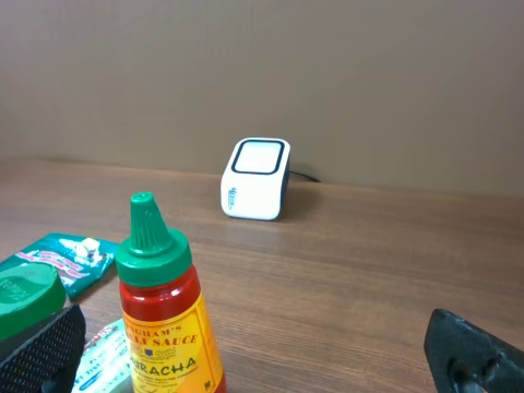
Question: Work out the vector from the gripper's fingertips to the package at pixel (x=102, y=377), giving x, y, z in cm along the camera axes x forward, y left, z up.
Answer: 15.9, 11.1, -9.7

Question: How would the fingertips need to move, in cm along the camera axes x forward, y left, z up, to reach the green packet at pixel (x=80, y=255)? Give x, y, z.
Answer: 33.0, 21.1, -3.9

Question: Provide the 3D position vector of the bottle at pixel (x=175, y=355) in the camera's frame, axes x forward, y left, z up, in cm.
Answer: 19.8, 4.5, -9.0

